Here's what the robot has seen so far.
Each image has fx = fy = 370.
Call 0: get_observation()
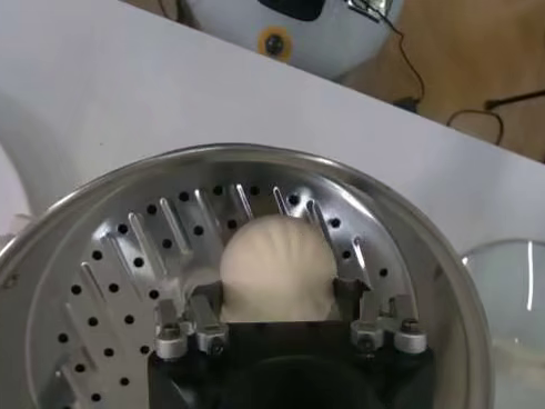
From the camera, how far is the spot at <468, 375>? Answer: Roughly 216 mm.
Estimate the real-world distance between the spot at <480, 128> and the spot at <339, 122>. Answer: Roughly 1024 mm.
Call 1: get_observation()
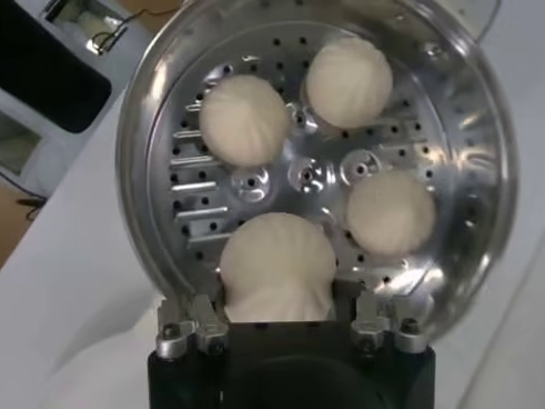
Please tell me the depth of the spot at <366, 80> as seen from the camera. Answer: Roughly 287 mm.
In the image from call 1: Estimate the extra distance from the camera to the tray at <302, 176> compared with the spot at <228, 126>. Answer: Roughly 49 mm.
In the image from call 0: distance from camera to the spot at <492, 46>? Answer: Roughly 1177 mm.
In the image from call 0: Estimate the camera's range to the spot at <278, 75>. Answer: Roughly 383 mm.
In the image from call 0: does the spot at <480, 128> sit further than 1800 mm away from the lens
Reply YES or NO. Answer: NO.
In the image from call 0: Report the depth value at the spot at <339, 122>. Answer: Roughly 400 mm.
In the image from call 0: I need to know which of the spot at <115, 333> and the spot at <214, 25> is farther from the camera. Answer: The spot at <214, 25>.
